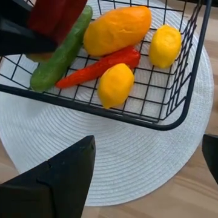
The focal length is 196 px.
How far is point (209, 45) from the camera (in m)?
0.33
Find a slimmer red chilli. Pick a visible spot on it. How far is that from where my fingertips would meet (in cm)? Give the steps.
Where the fingertips would meet: at (150, 143), depth ≈ 10.9 cm
Slimmer red chilli: at (99, 67), depth ≈ 31.7 cm
Ahead = object depth − fingertip depth = 31.7 − 10.9 = 20.8 cm
Right of the fingertips ≈ -6.3 cm
Down from the fingertips ≈ -8.7 cm
Straight-line distance = √(ahead² + right² + down²) = √(20.8² + (-6.3)² + (-8.7)²) = 23.4 cm
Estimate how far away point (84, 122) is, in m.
0.32
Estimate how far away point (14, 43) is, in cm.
20.6
